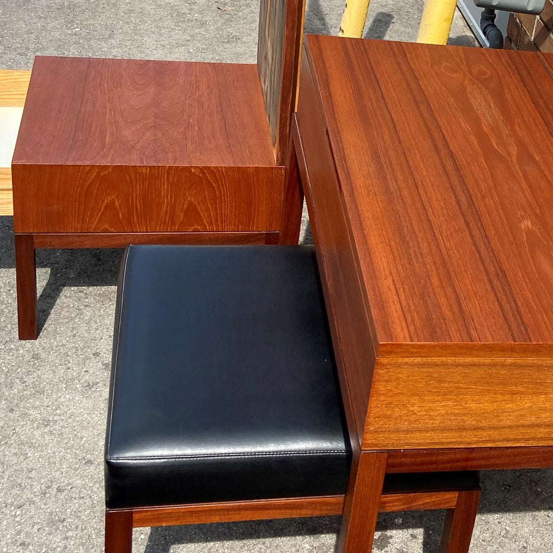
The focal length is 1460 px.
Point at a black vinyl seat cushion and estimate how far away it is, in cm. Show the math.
Location: (226, 380)
Edges: (128, 248), (314, 494)
Size in the image = √((314 − 128)² + (494 − 248)²) = 308 px
True size ≈ 42.4 cm
Depth = focal length × true size / size in the image = 1460 × 42.4 / 308 = 201.0 cm
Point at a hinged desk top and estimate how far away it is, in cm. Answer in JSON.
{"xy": [522, 261], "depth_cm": 183.7}
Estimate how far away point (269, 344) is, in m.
2.089
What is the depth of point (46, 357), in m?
2.792
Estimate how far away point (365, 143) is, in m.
2.010
